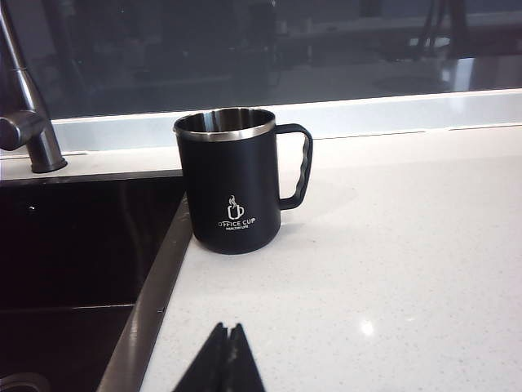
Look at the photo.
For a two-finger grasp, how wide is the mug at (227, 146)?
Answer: 0.112 m
